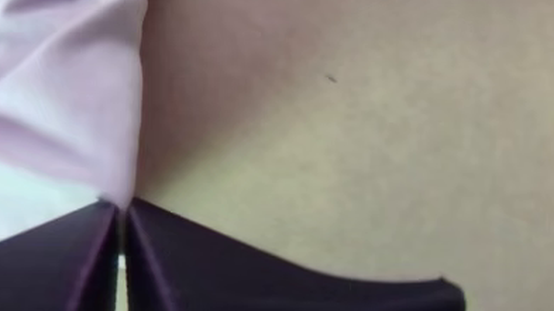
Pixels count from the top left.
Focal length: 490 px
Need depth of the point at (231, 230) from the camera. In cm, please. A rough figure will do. about 18 cm
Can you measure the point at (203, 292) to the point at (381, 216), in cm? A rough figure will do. about 13 cm
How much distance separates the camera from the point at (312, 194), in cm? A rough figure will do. about 18 cm
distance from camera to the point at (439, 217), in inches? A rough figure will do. about 7 in
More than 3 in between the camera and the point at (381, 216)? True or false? true
